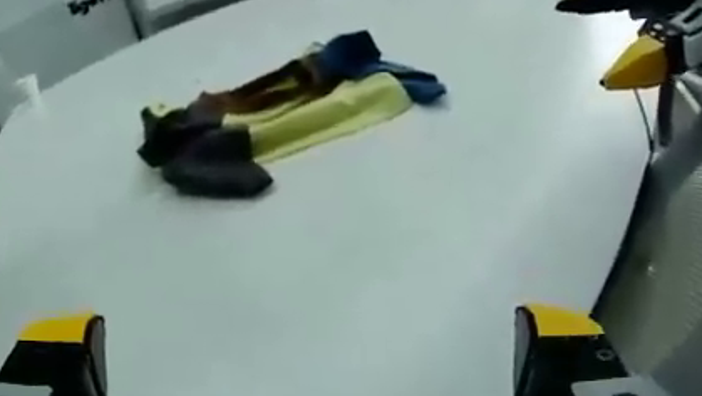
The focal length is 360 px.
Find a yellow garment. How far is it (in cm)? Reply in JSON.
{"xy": [304, 123], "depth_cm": 36.2}
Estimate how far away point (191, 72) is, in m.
0.60
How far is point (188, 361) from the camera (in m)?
0.18
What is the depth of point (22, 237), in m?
0.30
